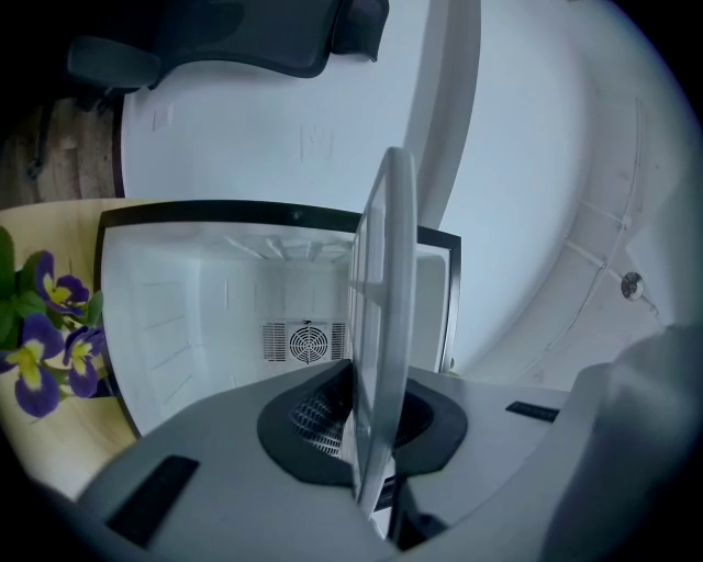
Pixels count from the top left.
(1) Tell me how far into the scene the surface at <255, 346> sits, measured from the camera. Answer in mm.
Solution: That's 304 millimeters.
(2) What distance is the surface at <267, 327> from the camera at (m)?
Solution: Roughly 0.311 meters.
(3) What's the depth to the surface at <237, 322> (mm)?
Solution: Around 293 millimeters.
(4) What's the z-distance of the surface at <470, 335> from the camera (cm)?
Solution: The depth is 115.4 centimeters.
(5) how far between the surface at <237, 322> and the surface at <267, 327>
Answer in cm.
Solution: Somewhere around 6.3 centimeters.
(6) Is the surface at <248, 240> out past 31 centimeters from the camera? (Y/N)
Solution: N
